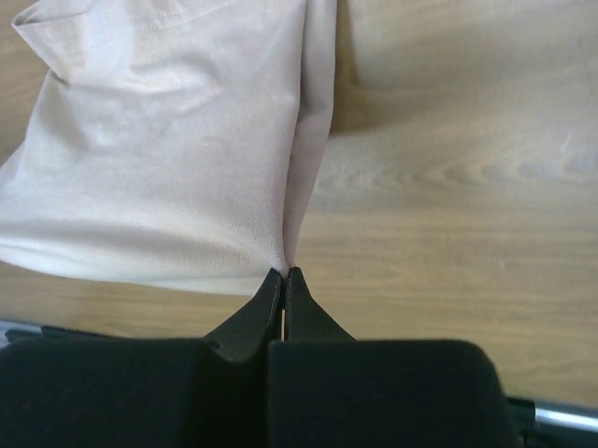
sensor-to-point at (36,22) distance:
27.9 cm
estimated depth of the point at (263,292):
11.4 cm
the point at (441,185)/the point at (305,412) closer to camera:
The point at (305,412)
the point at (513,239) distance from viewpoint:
23.6 cm
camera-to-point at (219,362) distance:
4.2 cm
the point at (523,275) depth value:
24.4 cm
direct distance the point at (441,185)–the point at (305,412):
23.0 cm
